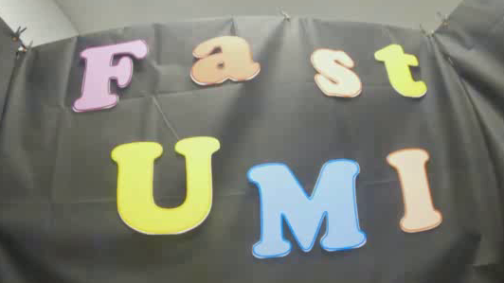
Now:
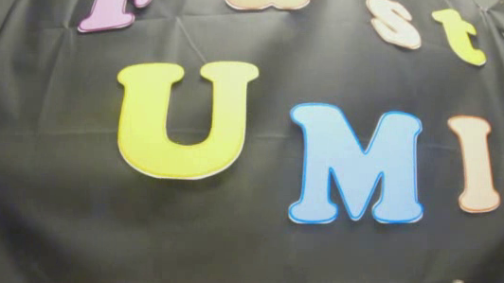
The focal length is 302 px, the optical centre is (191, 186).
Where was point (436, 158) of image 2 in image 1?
[375, 192]
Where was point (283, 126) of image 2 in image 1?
[243, 185]
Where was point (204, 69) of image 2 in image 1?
[177, 146]
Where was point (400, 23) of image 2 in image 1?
[341, 72]
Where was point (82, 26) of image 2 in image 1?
[76, 106]
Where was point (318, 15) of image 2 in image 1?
[269, 79]
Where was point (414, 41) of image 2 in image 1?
[354, 88]
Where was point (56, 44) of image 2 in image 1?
[56, 122]
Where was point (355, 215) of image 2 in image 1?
[306, 247]
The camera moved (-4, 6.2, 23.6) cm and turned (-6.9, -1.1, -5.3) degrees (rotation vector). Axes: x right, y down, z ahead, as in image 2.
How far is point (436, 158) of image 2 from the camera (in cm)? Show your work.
Match in image 1: (375, 192)
Lens distortion: too large to triangulate
Depth ≈ 62.7 cm
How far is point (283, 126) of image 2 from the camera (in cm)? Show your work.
Match in image 1: (243, 185)
Lens distortion: too large to triangulate
Depth ≈ 69.3 cm
